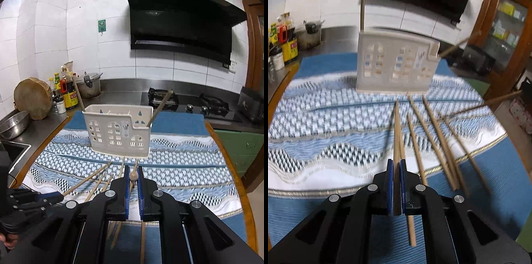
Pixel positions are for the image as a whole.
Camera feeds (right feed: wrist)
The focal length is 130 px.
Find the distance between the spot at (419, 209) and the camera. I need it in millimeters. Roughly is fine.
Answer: 66 millimetres, roughly.
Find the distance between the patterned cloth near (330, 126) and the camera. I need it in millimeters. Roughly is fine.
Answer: 200 millimetres, roughly.
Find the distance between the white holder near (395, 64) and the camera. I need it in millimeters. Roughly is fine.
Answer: 236 millimetres, roughly.
